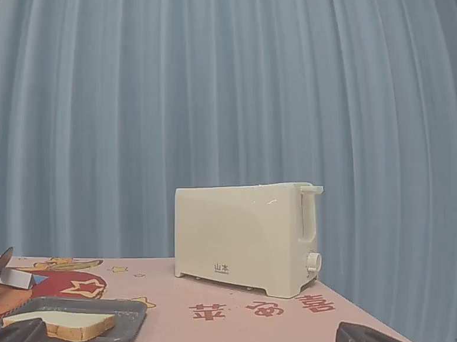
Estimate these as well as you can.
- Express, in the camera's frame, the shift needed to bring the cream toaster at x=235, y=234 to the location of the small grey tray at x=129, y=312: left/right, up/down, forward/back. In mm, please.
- 141 millimeters left, 83 millimeters down and 93 millimeters back
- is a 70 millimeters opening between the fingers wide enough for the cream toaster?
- No
